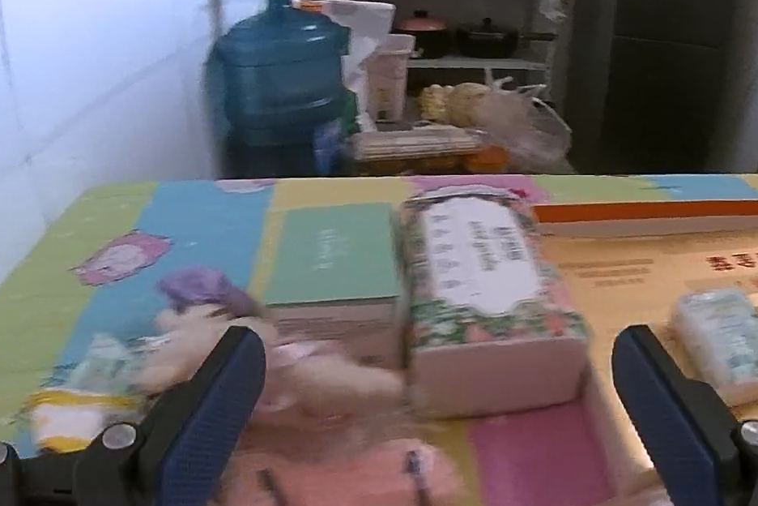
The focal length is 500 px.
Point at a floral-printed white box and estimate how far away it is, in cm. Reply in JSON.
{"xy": [498, 336], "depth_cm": 21.3}
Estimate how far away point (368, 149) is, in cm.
101.0
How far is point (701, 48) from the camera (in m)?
1.788
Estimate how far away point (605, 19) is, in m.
1.818
